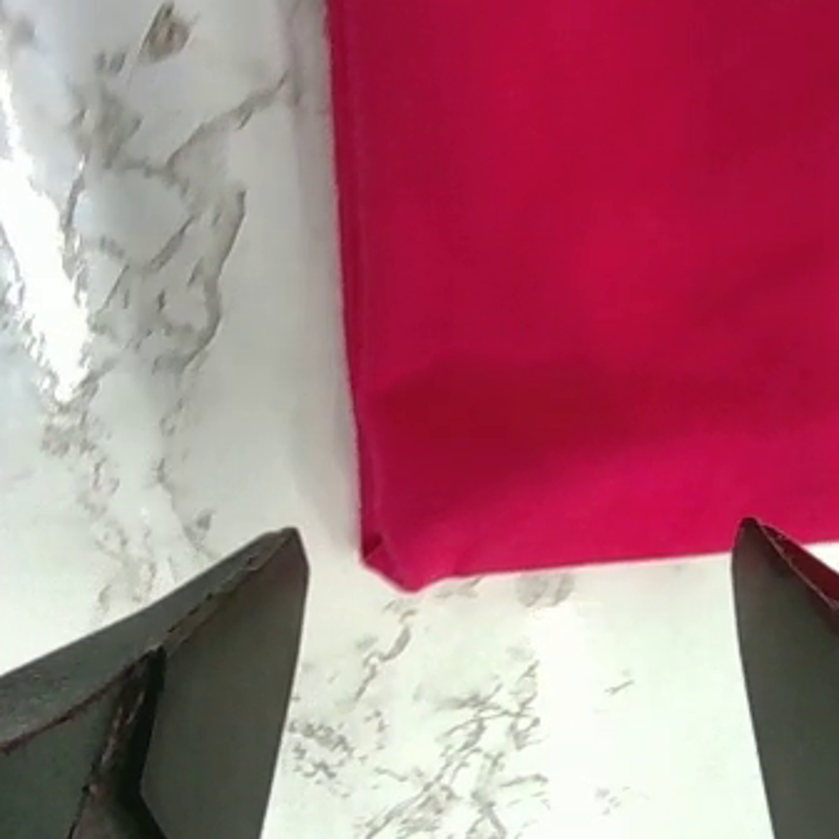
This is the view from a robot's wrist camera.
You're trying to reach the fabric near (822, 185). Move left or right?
The fabric near (822, 185)? right.

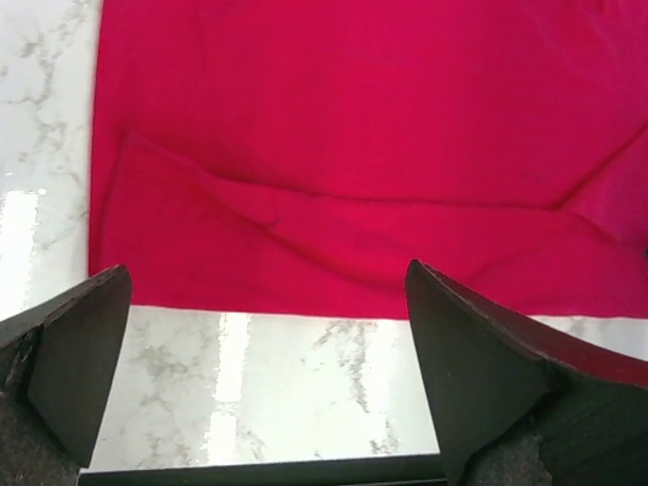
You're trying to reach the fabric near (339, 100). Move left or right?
The fabric near (339, 100)? right.

